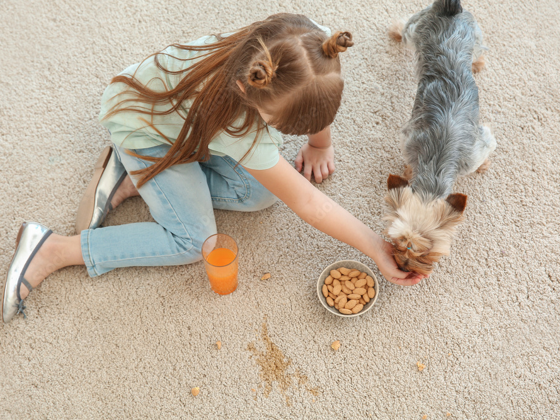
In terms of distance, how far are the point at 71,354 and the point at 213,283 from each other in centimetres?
44

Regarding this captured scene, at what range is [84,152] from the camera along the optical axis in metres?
1.44

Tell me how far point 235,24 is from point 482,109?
36.3 inches

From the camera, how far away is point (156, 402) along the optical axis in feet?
3.84

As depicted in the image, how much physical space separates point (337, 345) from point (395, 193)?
45 centimetres

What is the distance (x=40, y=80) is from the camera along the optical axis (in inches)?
60.4

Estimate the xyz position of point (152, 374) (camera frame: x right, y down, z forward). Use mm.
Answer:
(-348, 449, 1196)

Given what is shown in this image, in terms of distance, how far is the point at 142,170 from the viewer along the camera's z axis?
1174mm

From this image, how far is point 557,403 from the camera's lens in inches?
46.1

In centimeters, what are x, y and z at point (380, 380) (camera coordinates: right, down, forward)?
(27, 46, 119)

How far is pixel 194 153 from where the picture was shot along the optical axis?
1.10m

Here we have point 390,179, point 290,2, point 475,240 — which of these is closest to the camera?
point 390,179

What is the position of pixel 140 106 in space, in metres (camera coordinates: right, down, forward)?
(-0.34, -0.25, 1.08)

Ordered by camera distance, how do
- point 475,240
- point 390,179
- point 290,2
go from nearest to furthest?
point 390,179 < point 475,240 < point 290,2

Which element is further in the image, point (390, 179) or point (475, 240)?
point (475, 240)

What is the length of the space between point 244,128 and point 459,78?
0.70 metres

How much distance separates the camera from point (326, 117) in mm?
874

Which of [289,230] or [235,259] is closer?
[235,259]

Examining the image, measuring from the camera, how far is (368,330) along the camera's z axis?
124cm

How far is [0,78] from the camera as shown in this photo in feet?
5.03

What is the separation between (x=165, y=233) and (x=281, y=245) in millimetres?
350

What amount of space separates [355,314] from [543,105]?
39.3 inches
